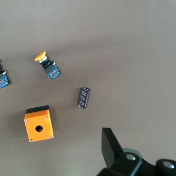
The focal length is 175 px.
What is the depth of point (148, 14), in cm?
51.5
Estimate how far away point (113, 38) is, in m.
0.522
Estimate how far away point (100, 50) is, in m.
0.528
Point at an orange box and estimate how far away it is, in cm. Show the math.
Location: (38, 123)
Endpoints: (35, 107), (41, 140)
Size in the image = sqrt((41 - 35)^2 + (140 - 107)^2) = 34 px
True size: about 10.0 cm
Distance = focal length * true size / size in the image = 175 * 10.0 / 34 = 51.5 cm
